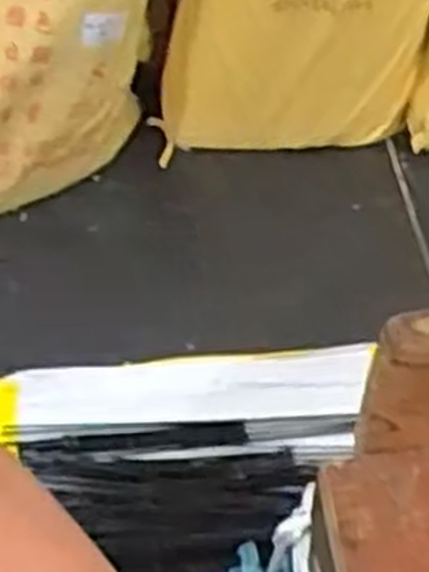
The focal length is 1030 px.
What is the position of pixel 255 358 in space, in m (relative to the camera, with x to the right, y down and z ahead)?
(0.059, 0.104, 1.492)

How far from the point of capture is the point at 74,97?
1615mm

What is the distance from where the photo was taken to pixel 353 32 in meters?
1.66

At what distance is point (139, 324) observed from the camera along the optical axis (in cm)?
175.9

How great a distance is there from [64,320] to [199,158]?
379 millimetres

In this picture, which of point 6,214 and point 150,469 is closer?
point 150,469

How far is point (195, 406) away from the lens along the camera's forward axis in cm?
145.1

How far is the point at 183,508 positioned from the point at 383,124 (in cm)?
86.1

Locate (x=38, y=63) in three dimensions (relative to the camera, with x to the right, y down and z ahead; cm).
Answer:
(-25.5, -32.4, 149.9)

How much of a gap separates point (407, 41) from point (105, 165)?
1.825ft

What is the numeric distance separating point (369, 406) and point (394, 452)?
4.5 centimetres

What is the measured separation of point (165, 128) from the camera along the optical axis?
189.6 centimetres

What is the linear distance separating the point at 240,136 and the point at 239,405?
2.047 ft

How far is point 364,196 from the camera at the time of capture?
177.7 cm

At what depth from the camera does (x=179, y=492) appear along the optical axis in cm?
127.2

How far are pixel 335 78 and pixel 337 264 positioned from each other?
1.042ft

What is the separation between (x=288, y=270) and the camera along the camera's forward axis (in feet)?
5.79

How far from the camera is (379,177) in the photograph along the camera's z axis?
5.889 ft

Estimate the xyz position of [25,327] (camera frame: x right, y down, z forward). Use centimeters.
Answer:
(-29.4, 6.4, 162.9)
